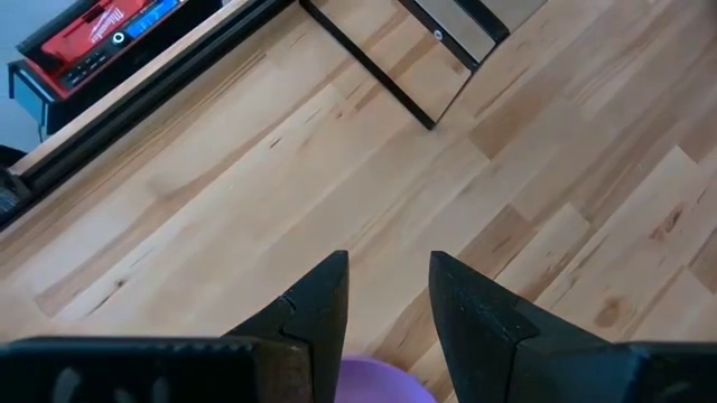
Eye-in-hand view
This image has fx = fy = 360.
deeper object, the point at (312, 308) vs the point at (636, 217):
The point at (636, 217).
the point at (490, 293) or the point at (286, 186) farther away:
The point at (286, 186).
estimated depth of the point at (464, 378):
8.1 cm.
the point at (24, 77) camera distance:
79.6 cm.
the point at (416, 174) depth value:
37.9 cm.
